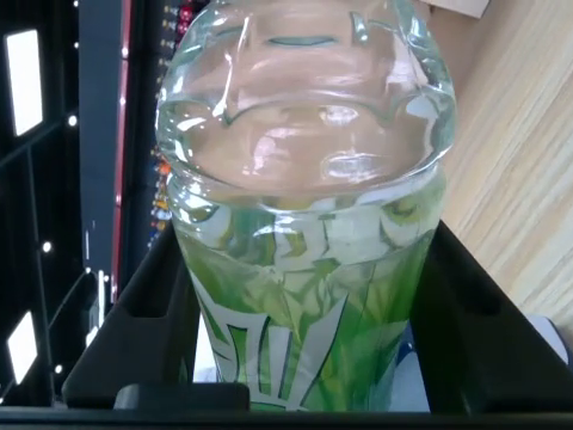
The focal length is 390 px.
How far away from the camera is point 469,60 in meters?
0.341

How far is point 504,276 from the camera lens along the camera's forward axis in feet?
0.823

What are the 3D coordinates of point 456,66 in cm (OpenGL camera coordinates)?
(15.7, 13.8, -36.4)

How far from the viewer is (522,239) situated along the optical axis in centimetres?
23.9

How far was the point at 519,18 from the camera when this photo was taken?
0.276m

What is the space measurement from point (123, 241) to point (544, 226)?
2302mm

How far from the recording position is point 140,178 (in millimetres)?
2112

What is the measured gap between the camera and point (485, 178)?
0.951 feet

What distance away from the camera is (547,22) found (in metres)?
0.250

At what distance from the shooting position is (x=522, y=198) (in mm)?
247

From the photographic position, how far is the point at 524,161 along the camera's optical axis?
25.1 cm

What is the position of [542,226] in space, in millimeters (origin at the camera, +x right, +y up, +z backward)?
(146, -7, -225)

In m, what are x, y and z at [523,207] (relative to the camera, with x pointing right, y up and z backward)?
(0.146, 0.005, -0.244)
